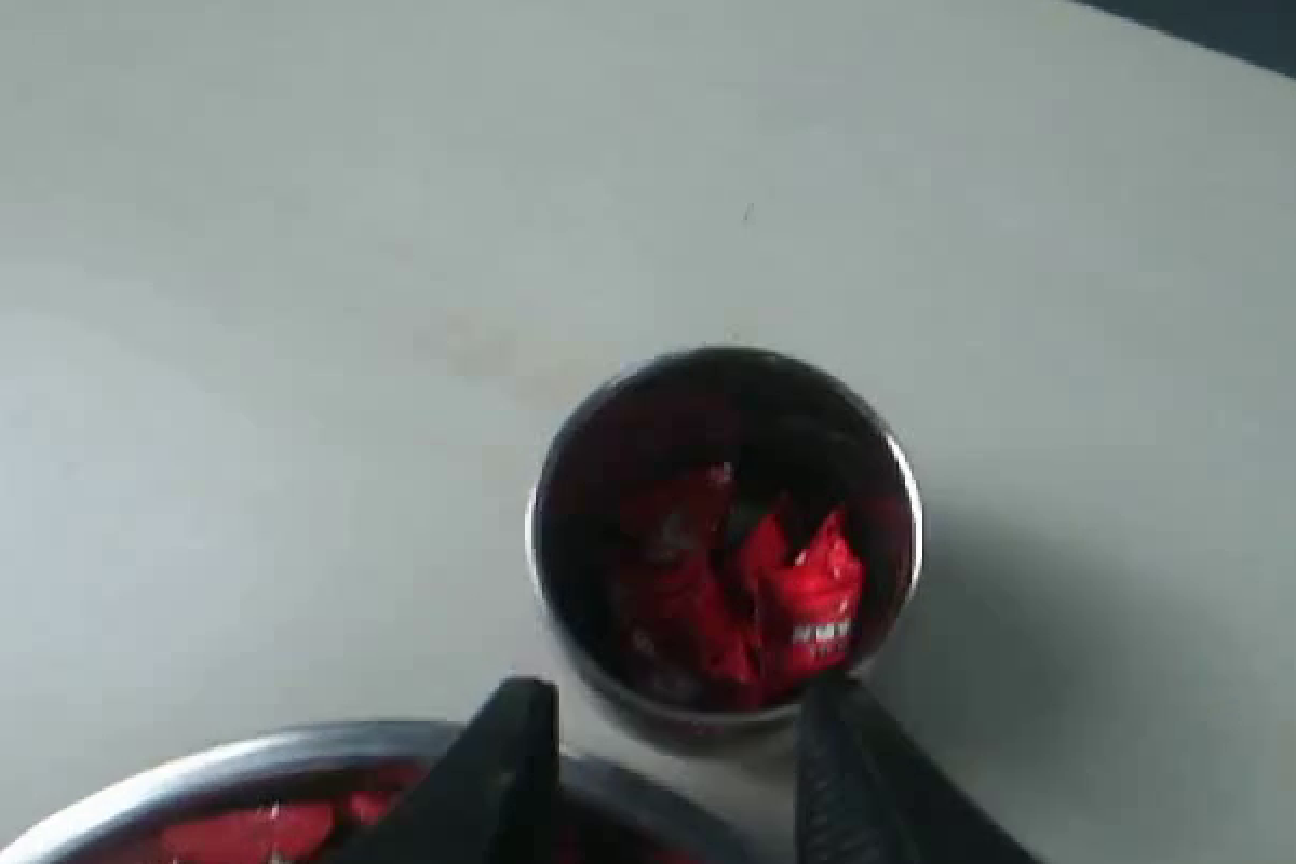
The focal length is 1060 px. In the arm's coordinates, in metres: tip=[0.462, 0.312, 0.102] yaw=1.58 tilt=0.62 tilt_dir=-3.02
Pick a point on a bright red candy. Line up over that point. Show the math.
Bright red candy: pixel (245, 849)
Where the gripper would land: (703, 752)
Error right in the image ≈ -0.089 m
Error up in the image ≈ -0.019 m
Image right, in the arm's axes = (cos(yaw), sin(yaw)) = (cos(1.58), sin(1.58)) = (-0.009, 1.000)
Image up, in the arm's axes = (-sin(yaw), cos(yaw)) = (-1.000, -0.009)
Move = error right × image right + error up × image up = -0.089 × (-0.009, 1.000) + (-0.019) × (-1.000, -0.009) = (0.020, -0.089) m
Goal = tip + move = (0.462, 0.312) + (0.020, -0.089) = (0.482, 0.223) m
Distance to move = √(0.020² + (-0.089)²) = 0.091 m
Already lined up (within 0.02 m)? 0.091 ≥ 0.02, so no
